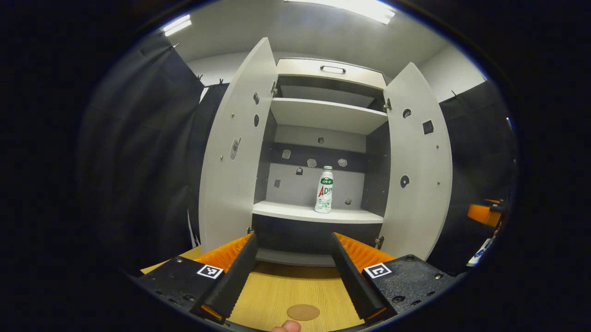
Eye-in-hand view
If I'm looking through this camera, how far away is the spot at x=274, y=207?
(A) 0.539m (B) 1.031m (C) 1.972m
A
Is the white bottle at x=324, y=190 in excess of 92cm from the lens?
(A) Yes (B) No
B
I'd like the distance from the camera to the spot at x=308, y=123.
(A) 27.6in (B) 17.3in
A
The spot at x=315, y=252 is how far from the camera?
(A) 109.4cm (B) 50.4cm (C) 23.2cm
B
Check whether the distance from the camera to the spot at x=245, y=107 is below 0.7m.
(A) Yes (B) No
A
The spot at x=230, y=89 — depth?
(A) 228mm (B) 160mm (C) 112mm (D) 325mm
A
